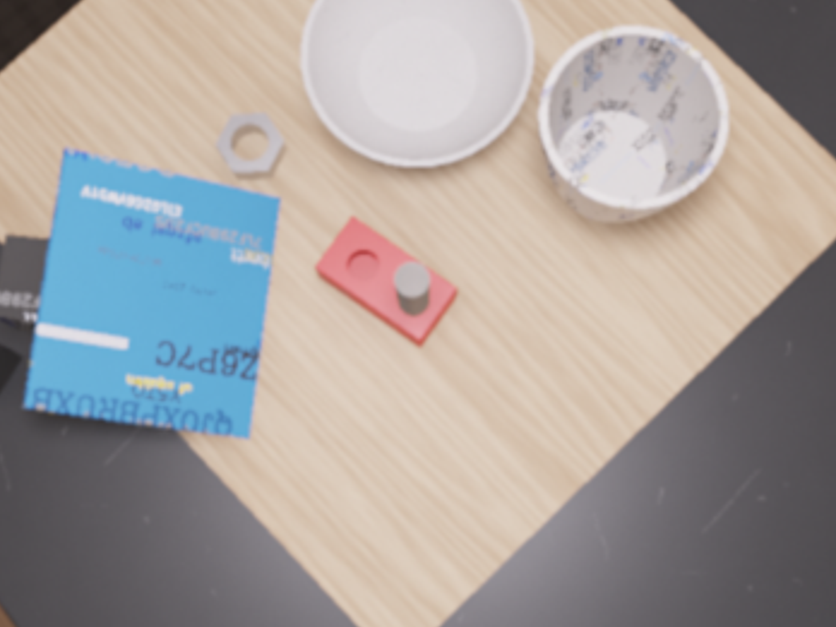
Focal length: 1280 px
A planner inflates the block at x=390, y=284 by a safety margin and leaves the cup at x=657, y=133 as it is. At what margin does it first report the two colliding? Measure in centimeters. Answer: 7.3 centimeters
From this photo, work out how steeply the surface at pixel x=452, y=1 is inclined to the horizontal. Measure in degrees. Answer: 43 deg
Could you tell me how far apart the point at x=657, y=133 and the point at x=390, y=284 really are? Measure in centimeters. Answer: 17.2 centimeters
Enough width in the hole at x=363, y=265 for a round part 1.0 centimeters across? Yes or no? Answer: Yes
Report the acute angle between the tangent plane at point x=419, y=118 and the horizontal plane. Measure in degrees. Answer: 2 deg
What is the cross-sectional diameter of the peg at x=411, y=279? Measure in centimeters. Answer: 1.7 centimeters
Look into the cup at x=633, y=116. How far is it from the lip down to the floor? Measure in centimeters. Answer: 7.9 centimeters
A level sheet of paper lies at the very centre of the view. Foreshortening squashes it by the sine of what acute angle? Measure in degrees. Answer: 80 deg
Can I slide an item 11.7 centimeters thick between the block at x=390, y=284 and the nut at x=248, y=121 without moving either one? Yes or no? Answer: No
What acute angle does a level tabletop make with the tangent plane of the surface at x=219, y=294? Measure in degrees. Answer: 29 deg
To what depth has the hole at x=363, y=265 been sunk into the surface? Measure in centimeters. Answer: 1.2 centimeters
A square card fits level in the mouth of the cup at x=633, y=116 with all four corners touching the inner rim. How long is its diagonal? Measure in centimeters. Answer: 8.4 centimeters
